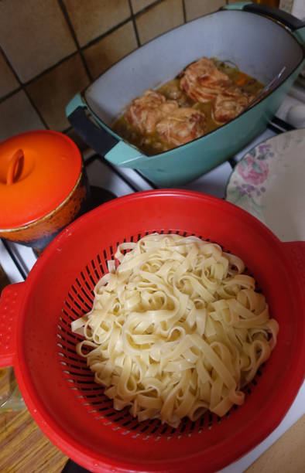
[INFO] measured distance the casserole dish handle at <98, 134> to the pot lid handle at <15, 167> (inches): 4.1
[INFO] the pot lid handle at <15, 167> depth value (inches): 20.7
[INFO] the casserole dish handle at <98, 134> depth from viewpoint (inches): 21.9
